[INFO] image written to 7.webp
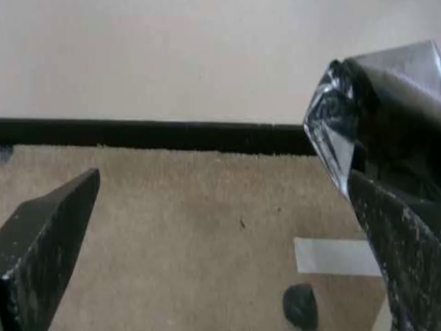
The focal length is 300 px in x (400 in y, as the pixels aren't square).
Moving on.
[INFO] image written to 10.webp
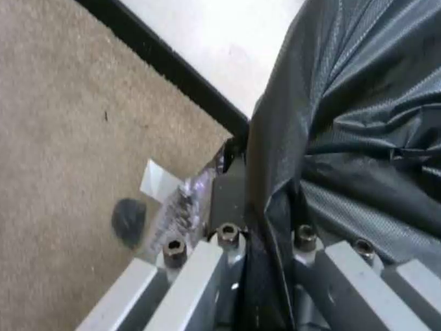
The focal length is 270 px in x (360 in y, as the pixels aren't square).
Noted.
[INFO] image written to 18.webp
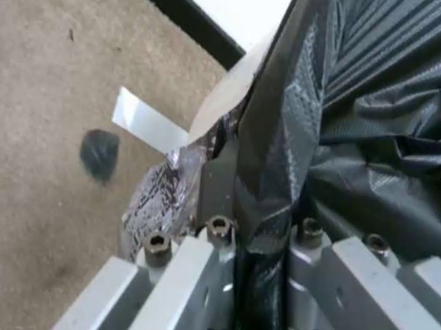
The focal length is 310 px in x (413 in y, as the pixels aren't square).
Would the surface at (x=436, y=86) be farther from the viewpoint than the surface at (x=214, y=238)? yes
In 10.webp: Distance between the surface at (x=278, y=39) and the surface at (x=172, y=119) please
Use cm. 23.9
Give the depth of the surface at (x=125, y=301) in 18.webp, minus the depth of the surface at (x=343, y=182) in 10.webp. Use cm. -6.9
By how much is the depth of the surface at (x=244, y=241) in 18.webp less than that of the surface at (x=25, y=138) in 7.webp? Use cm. 56.3
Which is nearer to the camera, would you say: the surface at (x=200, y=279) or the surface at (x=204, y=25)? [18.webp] surface at (x=200, y=279)
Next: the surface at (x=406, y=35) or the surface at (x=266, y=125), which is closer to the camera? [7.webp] surface at (x=406, y=35)
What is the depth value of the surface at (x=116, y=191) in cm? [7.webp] 58.8
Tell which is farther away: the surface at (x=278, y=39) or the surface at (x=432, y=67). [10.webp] surface at (x=278, y=39)
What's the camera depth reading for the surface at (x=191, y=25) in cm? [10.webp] 50.6
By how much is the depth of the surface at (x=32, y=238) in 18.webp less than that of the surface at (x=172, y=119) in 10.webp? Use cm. 18.3
